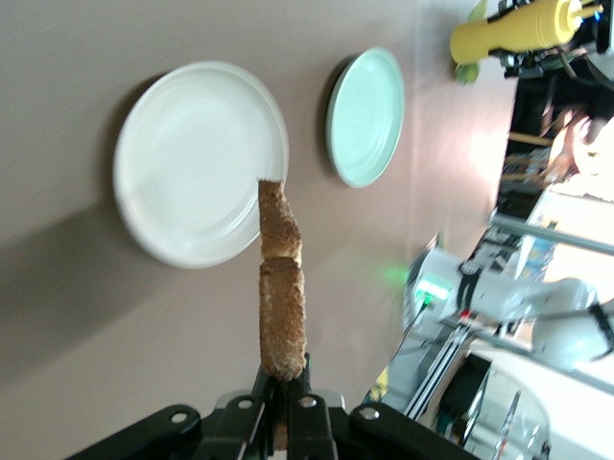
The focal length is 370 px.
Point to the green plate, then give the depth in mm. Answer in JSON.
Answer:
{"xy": [366, 118], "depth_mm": 607}

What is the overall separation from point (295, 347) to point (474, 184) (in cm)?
125.7

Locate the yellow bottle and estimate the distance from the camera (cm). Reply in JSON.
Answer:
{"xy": [513, 30], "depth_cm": 68.4}

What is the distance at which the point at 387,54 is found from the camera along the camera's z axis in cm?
56.9

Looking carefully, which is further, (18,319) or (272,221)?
(18,319)

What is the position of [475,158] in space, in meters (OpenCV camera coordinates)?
(0.523, -0.239, 1.172)

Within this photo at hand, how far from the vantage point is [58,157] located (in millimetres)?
288

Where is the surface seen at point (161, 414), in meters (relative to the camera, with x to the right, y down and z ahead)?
(-0.045, 0.054, 0.111)

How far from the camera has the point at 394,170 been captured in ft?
2.455

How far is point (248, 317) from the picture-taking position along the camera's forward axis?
0.520 meters

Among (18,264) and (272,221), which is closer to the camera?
(272,221)

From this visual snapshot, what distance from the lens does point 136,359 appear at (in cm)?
39.3

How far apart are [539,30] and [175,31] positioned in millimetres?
639

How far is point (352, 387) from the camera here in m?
0.885

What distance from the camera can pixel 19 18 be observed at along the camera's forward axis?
0.250 m

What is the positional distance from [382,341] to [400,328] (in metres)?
0.113

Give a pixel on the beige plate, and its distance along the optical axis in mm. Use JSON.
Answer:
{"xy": [154, 172], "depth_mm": 338}

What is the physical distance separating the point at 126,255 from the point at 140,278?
3.1cm

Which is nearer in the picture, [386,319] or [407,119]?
[407,119]

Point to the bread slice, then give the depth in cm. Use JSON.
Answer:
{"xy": [281, 297], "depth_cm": 13.5}

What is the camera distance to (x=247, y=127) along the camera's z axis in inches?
16.31
